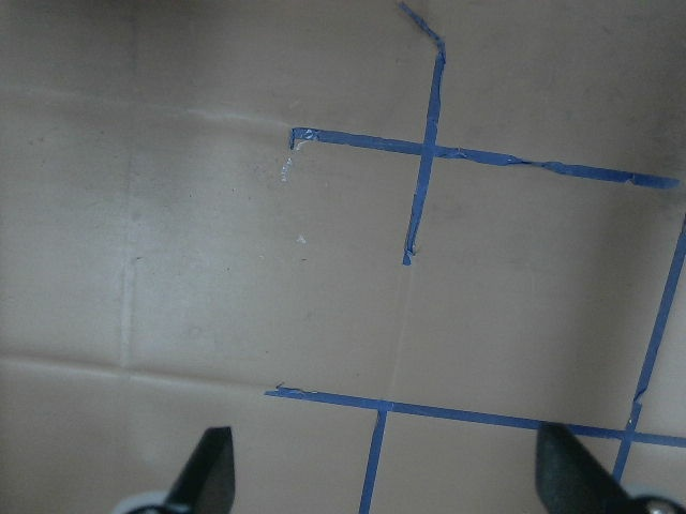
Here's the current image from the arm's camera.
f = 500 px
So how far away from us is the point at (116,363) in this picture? 468 millimeters.
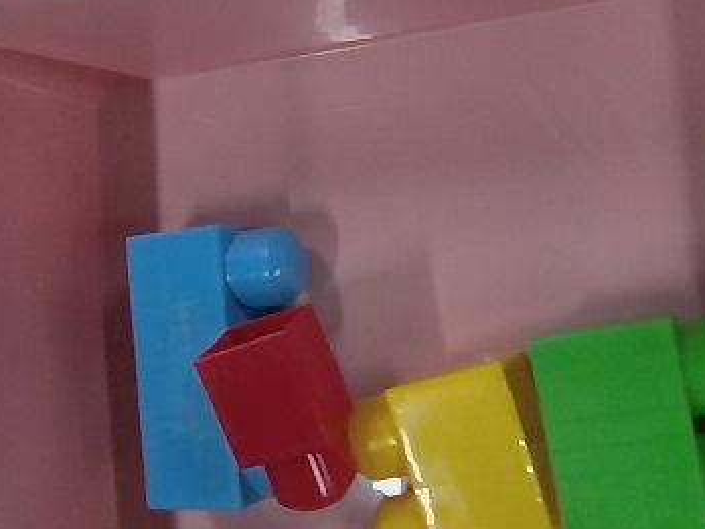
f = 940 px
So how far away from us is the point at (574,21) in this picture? 301 millimeters.
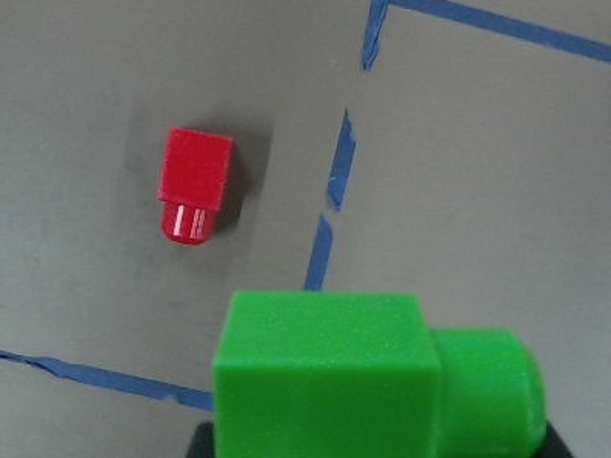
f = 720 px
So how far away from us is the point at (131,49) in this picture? 374 millimeters.
